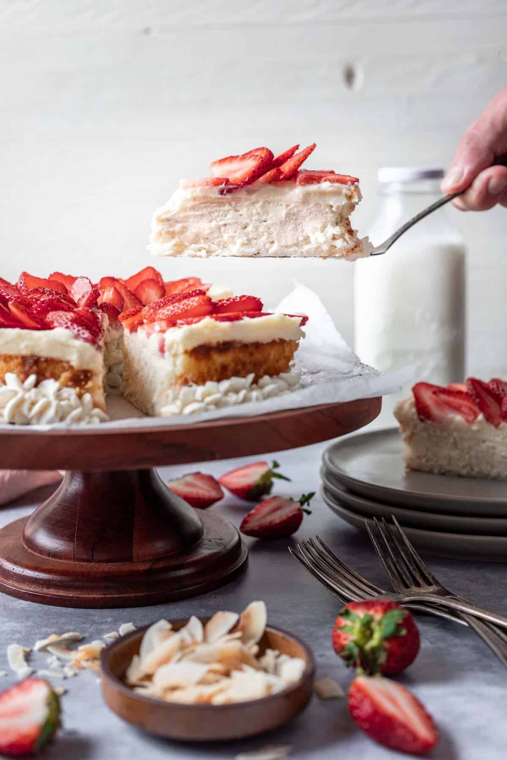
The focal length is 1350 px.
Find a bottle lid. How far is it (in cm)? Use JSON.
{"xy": [407, 174], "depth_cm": 111.8}
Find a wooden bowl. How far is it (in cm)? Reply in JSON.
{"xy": [205, 714], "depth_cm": 59.3}
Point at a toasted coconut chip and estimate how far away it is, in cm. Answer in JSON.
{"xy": [178, 675], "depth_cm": 61.5}
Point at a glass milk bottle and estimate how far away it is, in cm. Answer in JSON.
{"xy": [411, 288], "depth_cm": 116.0}
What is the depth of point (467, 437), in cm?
91.6
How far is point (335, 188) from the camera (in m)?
0.85
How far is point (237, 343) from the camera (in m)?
0.76
